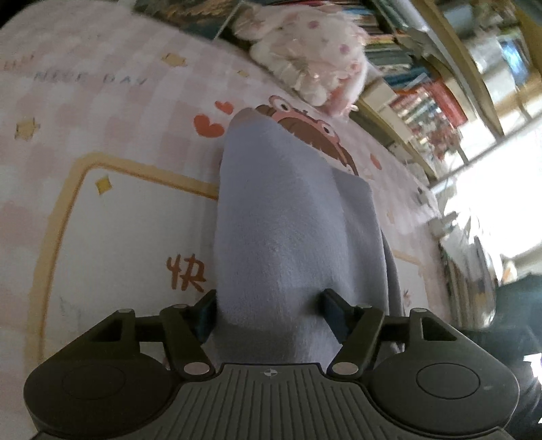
Prompt: quick q: the pink cartoon bedsheet near <112, 237> farther from cam than the spot at <441, 276>?
Response: no

Prompt: How far off is the spot at <467, 111> from whoever took this picture? Roughly is fine.
Response: 505 mm

Prompt: What distance separates the spot at <130, 176> from the camera? Roughly is fine.
Response: 162 mm

Prompt: So how far away from us is the folded blue-grey fleece garment near <284, 220> in this picture? Roughly is fine.
Response: 148 mm

Prompt: The spot at <414, 261> and the spot at <107, 45>: which one is nearer to the camera?
Response: the spot at <107, 45>

Prompt: How far is the spot at <420, 252> from where the picture was taken? Roughly is fine.
Response: 424 mm

